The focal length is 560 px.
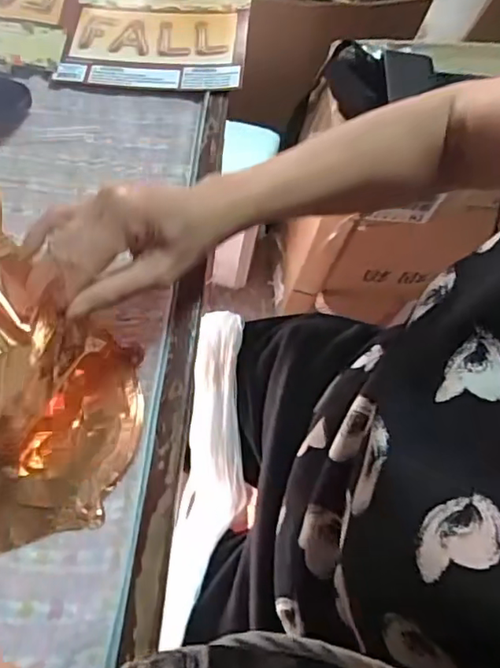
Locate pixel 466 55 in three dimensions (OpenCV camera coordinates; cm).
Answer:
(32.5, -41.9, 83.0)

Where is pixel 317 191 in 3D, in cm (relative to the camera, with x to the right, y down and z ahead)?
(4.9, -10.4, 40.3)

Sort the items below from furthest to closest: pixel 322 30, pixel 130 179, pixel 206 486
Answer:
pixel 322 30 → pixel 206 486 → pixel 130 179

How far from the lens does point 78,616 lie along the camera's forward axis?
37.2 cm

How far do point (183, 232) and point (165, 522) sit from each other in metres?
0.189

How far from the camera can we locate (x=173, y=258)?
0.353 metres

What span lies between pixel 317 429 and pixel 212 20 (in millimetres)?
418

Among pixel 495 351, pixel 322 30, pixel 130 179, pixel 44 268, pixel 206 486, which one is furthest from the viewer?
pixel 322 30

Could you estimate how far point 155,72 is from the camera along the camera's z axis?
0.512 meters

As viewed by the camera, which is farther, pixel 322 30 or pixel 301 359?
pixel 322 30

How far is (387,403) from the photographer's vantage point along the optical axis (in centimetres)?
33.3

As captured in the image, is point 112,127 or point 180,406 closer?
point 180,406

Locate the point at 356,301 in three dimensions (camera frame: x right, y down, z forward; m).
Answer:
(0.191, -0.065, 1.065)

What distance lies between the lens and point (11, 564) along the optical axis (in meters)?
0.378

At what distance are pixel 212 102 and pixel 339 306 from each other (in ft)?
2.013

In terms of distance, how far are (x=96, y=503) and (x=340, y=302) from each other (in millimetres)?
741

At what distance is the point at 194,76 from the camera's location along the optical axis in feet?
1.682

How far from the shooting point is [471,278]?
343mm

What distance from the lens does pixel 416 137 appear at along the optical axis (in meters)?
0.423

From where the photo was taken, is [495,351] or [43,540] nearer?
[495,351]

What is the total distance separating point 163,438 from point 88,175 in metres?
0.242

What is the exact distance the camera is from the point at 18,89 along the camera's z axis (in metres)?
0.481

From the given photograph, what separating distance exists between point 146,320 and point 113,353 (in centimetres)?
3.6
